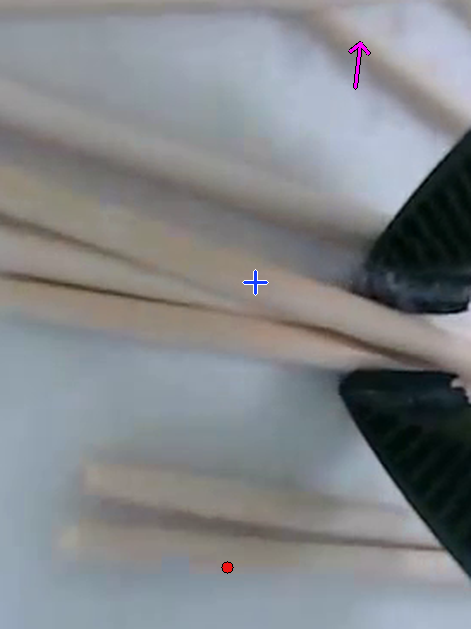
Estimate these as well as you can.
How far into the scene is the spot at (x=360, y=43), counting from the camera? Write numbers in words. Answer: one hundred twenty-seven millimetres
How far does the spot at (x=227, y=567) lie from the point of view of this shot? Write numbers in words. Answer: one hundred sixteen millimetres
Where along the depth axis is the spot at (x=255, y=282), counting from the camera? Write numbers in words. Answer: one hundred seventeen millimetres
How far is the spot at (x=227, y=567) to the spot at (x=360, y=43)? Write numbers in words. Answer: eighty-five millimetres
